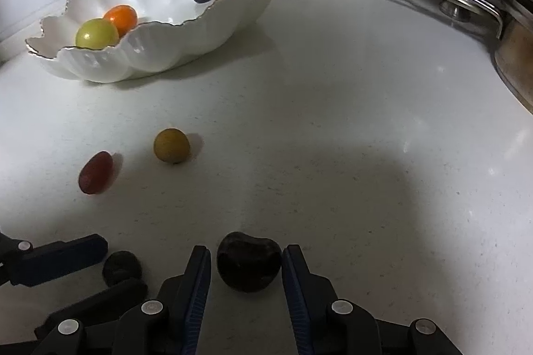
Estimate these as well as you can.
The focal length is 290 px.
depth reading for the yellow-brown round fruit at column 172, row 145 = 17.0 centimeters.
estimated width of the yellow-brown round fruit at column 172, row 145 = 2.4 centimeters.
straight-line distance the red oval fruit at column 96, row 172 to the larger dark fruit at column 249, row 261 = 11.9 centimeters.
